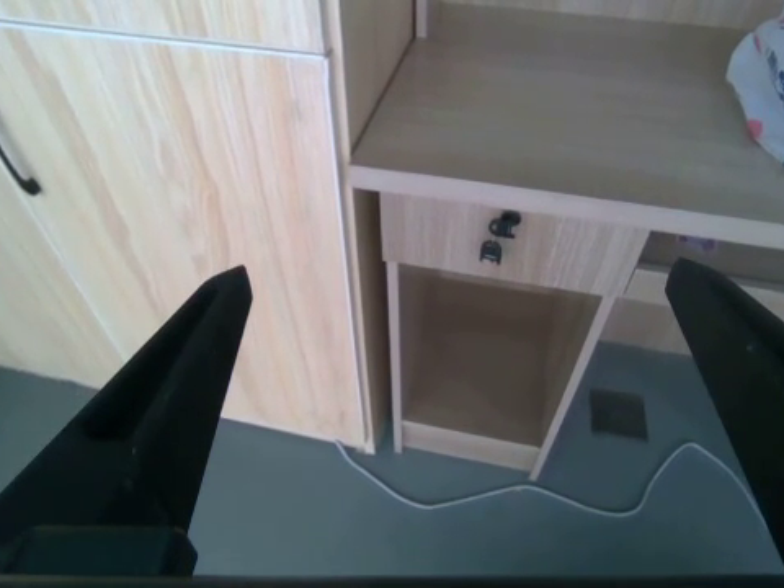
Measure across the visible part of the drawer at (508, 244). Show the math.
Physical size ≈ 28.2 cm
Opposite edges: (383, 227), (635, 263)
Size in the image = sqrt((635 - 383)^2 + (263 - 227)^2) = 255 px
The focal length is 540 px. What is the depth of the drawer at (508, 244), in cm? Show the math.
Depth = focal length * physical size / size in the image = 540 * 28.2 / 255 = 59.7 cm
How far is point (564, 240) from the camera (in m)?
0.587
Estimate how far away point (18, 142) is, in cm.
62.9
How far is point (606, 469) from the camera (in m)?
1.051
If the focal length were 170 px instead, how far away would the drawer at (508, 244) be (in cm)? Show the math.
Depth = focal length * physical size / size in the image = 170 * 28.2 / 255 = 18.8 cm
